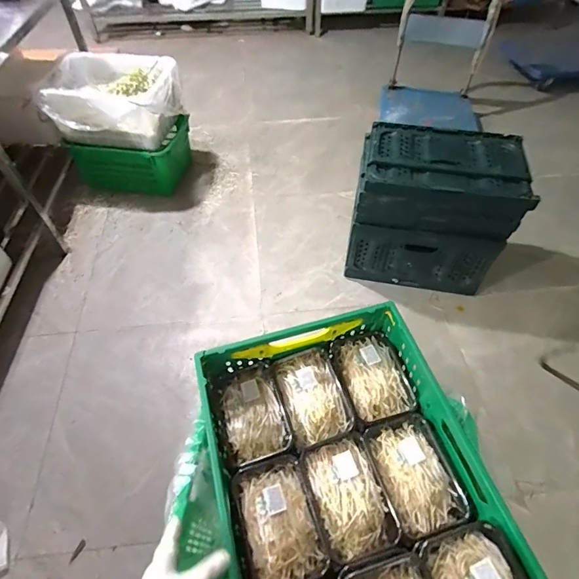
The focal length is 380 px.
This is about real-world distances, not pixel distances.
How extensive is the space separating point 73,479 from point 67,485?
2.3cm

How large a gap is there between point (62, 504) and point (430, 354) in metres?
1.462

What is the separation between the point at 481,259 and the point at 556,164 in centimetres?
116.5

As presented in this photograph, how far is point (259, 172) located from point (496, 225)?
4.669ft

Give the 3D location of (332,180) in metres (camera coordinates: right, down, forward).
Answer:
(0.252, -0.641, 2.238)

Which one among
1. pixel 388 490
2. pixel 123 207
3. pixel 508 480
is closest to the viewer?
pixel 388 490

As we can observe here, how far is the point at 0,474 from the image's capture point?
1.291 meters

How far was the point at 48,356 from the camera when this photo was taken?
1.566 meters

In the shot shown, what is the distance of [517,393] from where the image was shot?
1.454 meters

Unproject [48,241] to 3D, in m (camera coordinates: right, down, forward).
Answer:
(-1.188, -0.238, 1.879)

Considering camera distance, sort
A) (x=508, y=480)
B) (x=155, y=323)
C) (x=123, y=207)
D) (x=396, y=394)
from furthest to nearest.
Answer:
(x=123, y=207) → (x=155, y=323) → (x=508, y=480) → (x=396, y=394)

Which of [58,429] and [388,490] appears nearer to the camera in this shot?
[388,490]

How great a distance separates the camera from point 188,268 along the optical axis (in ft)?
6.177

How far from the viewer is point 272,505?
61.8 cm

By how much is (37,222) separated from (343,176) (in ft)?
5.334

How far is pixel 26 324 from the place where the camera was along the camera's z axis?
1.644 m

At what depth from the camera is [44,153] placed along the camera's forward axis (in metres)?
2.250

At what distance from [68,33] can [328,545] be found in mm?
2813

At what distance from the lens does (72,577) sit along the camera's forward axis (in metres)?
1.135

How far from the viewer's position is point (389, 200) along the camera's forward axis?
144.7 centimetres

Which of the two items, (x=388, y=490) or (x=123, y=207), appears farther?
(x=123, y=207)

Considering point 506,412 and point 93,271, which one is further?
point 93,271

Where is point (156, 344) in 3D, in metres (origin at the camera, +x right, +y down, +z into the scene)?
(-0.550, 0.230, 1.579)
